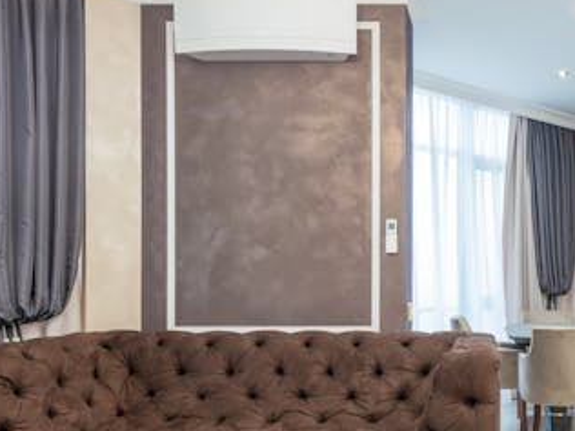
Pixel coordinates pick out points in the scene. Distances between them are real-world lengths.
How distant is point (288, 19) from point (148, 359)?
1.72 metres

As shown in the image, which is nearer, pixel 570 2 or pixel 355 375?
pixel 355 375

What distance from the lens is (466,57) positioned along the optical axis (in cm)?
515

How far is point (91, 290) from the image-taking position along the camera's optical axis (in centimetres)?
370

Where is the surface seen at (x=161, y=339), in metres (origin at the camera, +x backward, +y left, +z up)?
(-3.27, 0.54, -0.56)

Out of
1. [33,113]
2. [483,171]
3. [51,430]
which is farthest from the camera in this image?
[483,171]

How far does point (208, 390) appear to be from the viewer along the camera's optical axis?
3.10 meters

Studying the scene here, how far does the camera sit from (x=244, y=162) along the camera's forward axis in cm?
377

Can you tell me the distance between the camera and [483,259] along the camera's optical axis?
6.11 m

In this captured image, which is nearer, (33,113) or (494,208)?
(33,113)

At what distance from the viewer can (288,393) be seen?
302 cm

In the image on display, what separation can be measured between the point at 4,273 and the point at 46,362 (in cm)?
62

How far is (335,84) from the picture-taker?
12.2 feet

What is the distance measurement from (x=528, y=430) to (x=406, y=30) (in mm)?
2848

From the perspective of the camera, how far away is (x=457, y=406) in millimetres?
2313

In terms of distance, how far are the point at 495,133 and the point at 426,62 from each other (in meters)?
1.36

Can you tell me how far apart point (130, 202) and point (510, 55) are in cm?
287

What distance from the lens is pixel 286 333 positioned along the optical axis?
3.20 m

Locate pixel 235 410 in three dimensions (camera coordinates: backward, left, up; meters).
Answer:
(-3.01, 0.21, -0.82)

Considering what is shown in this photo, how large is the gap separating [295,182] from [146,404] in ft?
4.27

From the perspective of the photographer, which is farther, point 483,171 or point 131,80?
point 483,171

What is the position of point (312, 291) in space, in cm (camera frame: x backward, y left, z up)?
(-365, -13, -39)

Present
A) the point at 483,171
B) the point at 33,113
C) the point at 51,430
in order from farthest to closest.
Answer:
1. the point at 483,171
2. the point at 33,113
3. the point at 51,430
